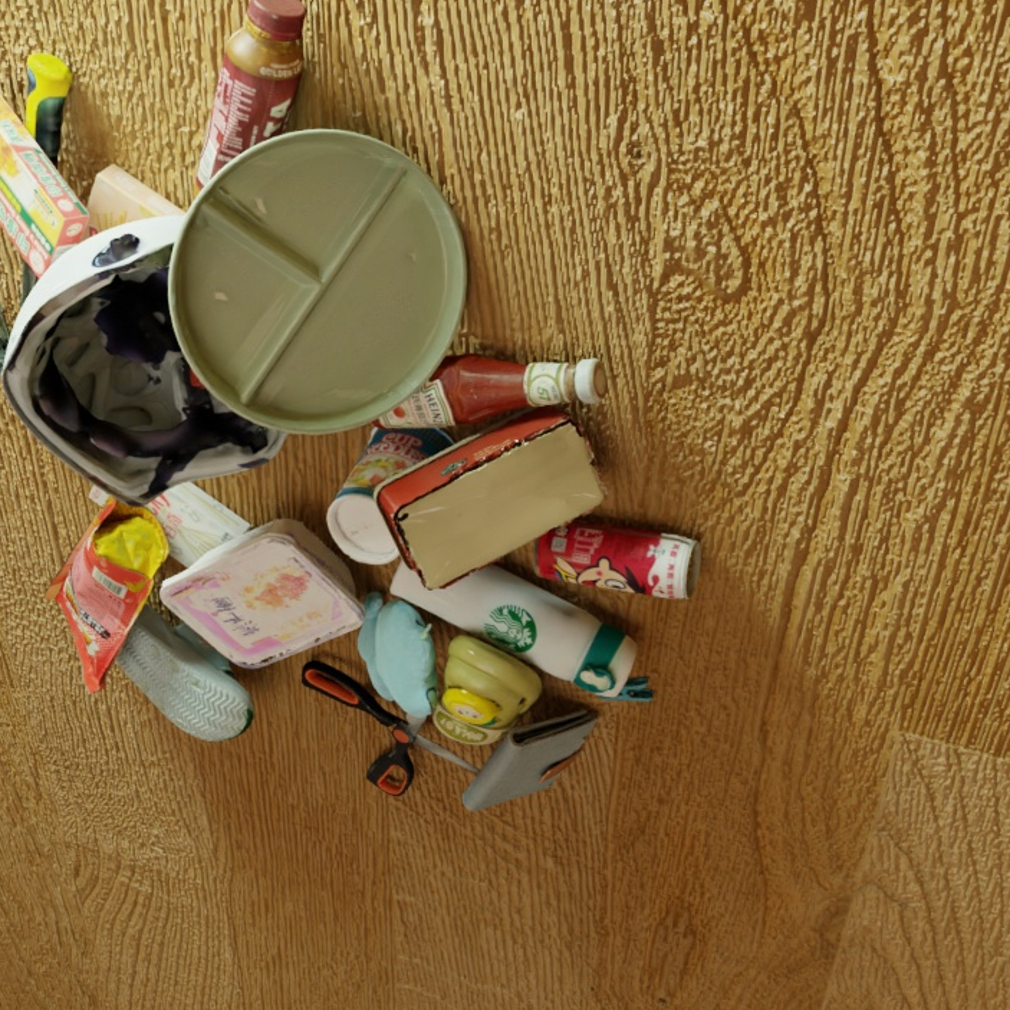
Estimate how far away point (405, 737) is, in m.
1.35
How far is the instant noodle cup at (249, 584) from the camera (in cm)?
127.1
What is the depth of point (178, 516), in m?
1.30
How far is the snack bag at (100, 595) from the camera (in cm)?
133.4
